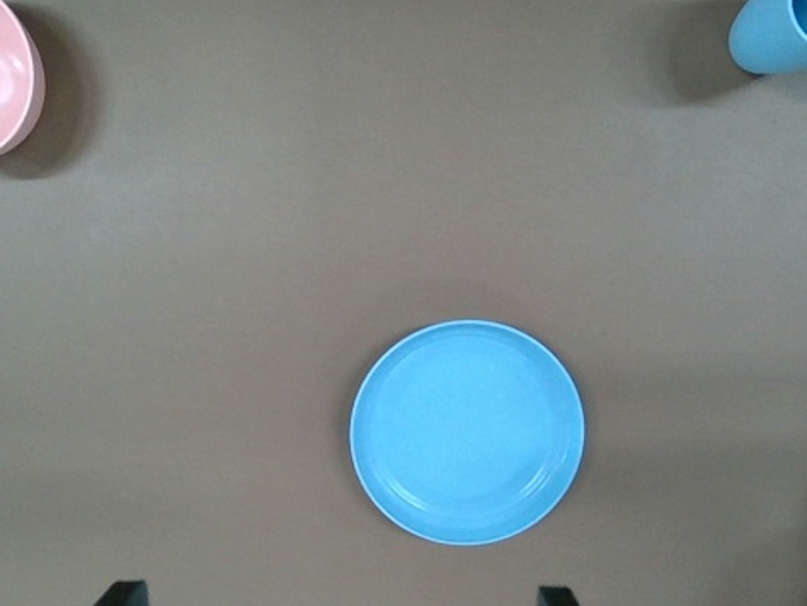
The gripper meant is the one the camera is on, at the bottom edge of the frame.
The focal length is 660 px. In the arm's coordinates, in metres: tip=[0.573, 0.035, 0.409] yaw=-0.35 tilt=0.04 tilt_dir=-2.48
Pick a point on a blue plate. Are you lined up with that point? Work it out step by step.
Blue plate: pixel (469, 433)
Going straight down, the gripper lands at: (384, 363)
Error right in the image ~ 0.072 m
Error up in the image ~ -0.064 m
Image right, in the arm's axes = (cos(yaw), sin(yaw)) = (cos(-0.35), sin(-0.35)) = (0.939, -0.343)
Image up, in the arm's axes = (-sin(yaw), cos(yaw)) = (0.343, 0.939)
Move = error right * image right + error up * image up = 0.072 * (0.939, -0.343) + (-0.064) * (0.343, 0.939) = (0.046, -0.085) m
Goal = tip + move = (0.573, 0.035) + (0.046, -0.085) = (0.619, -0.050) m
Distance to move = sqrt(0.046**2 + (-0.085)**2) = 0.097 m
Lined up (within 0.02 m)? 0.097 >= 0.02, so no
